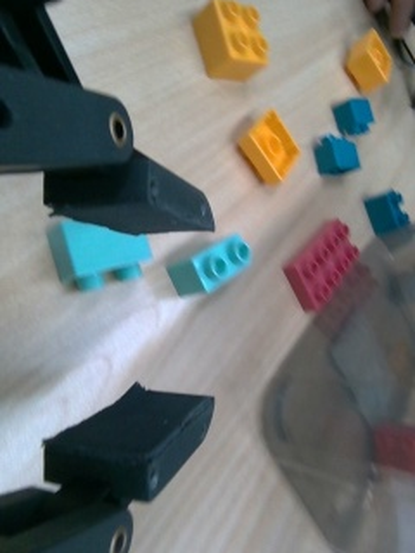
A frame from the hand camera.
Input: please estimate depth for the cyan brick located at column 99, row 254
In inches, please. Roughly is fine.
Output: 5 inches
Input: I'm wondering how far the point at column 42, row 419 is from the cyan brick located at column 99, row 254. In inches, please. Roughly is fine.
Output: 2 inches
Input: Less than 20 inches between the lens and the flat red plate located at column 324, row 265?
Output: Yes
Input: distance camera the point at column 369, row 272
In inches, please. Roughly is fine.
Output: 9 inches
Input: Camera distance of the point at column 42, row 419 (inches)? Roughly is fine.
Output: 5 inches
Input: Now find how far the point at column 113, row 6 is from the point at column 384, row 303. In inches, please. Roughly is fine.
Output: 8 inches
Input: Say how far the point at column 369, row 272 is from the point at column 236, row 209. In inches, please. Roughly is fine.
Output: 4 inches
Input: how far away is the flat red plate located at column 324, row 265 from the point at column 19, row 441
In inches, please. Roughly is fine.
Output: 7 inches
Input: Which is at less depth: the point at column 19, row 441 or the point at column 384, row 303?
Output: The point at column 19, row 441
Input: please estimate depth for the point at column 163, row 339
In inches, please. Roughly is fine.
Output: 6 inches
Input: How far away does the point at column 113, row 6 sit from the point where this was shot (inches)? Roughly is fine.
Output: 7 inches
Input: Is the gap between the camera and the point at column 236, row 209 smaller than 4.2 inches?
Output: No
